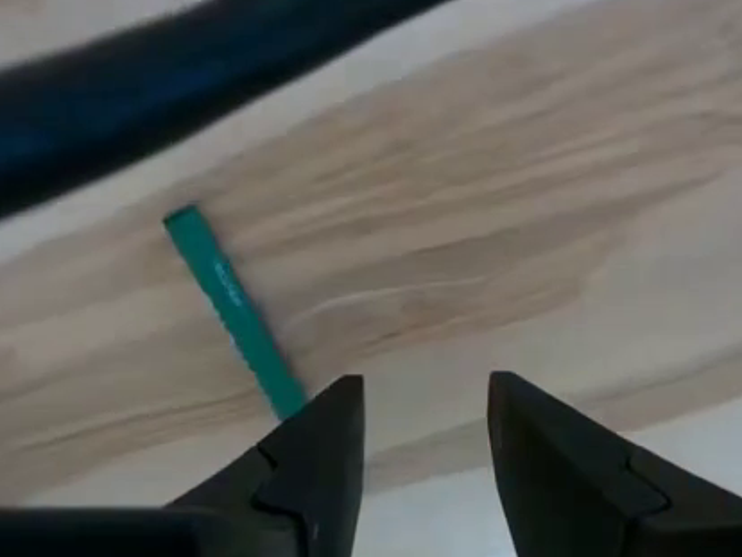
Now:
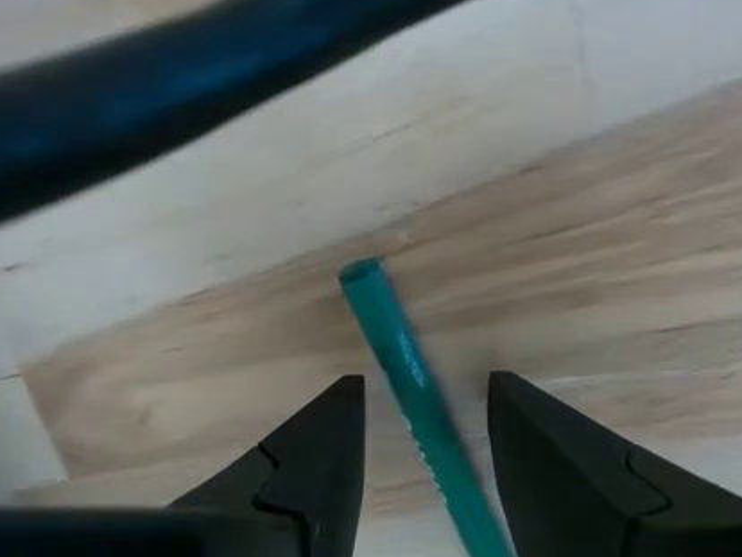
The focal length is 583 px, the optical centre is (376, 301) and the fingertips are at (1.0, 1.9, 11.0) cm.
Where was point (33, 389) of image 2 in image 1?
out of view
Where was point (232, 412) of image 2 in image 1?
[89, 344]
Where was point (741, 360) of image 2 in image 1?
[491, 269]
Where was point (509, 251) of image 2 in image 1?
[304, 191]
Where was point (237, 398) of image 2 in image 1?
[92, 331]
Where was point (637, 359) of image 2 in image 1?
[412, 274]
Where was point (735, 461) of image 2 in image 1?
[495, 351]
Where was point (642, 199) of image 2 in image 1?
[401, 145]
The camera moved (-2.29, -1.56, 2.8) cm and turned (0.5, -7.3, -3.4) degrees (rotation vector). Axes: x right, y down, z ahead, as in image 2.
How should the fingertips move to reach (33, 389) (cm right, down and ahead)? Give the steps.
In image 1: out of view, so can't triangulate
Estimated depth ~ 12.8 cm
Right of the camera = (x - centre x) * depth / focal length = (33 - 376) * 12.8 / 583 = -7.5 cm
Down from the camera = (y - centre y) * depth / focal length = (389 - 301) * 12.8 / 583 = 1.9 cm
From the fingertips = (right, down, depth) - fingertips = (-7.5, 1.9, 12.8) - (1.0, 1.9, 11.0) = (-8.5, 0.0, 1.8) cm
If I closed now, would that point be between the fingertips? no
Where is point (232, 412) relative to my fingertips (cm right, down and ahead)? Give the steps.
In image 1: (89, 344)
Lens distortion: small
With the camera's turn undone = (89, 344) rotated by (-0.5, 7.3, 3.4) degrees = (174, 333)
Parallax in y = 333 - 412 = -79 px
Pixels from centre = 333 - 301 = 32 px
Depth = (focal length * move down - pixels from centre * move ahead) / parallax = (583 * (-1.56) - 32 * 2.8) / (-79) = (-909.48 - 89.6) / (-79) = -999.08 / (-79) = 12.6 cm
Right of the camera = (x - centre x) * depth / focal length = (232 - 376) * 12.6 / 583 = -3.1 cm
Down from the camera = (y - centre y) * depth / focal length = (412 - 301) * 12.6 / 583 = 2.4 cm
From the fingertips = (right, down, depth) - fingertips = (-3.1, 2.4, 12.6) - (1.0, 1.9, 11.0) = (-4.1, 0.5, 1.6) cm
If I closed now, would that point be between the fingertips? maybe
